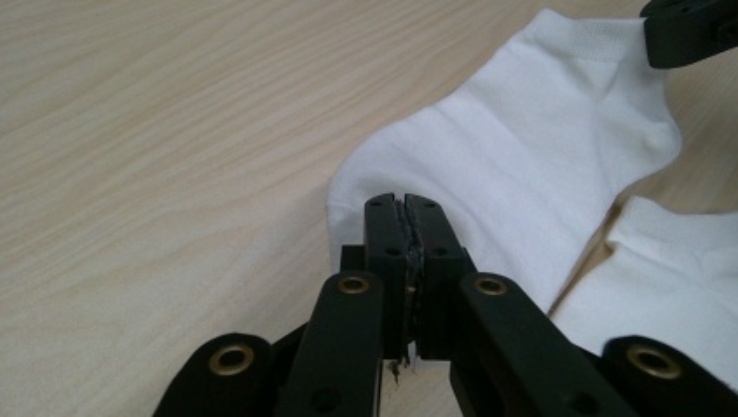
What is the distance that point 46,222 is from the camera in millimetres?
147

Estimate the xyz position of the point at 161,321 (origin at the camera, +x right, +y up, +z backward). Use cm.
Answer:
(-7.4, -4.0, -13.4)

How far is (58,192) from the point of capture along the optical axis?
153 mm

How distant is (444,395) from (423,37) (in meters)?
0.202

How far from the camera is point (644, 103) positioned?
0.530 feet

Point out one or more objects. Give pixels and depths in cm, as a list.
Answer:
- white ankle sock [522, 156]: 14.9 cm

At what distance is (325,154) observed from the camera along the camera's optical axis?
181mm

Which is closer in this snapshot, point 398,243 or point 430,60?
point 398,243

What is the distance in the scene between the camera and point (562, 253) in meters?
0.139

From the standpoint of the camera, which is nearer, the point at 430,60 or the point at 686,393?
the point at 686,393

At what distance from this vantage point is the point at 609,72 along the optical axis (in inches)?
6.34

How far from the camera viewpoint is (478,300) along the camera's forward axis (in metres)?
0.067

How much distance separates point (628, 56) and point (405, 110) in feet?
0.332

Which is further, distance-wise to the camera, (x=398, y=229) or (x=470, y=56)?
(x=470, y=56)

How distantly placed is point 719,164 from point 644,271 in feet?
0.343

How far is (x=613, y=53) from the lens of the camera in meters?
0.160

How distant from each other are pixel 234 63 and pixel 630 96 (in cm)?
19.2

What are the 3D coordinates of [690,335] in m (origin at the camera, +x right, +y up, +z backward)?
(0.133, -0.053, -0.156)
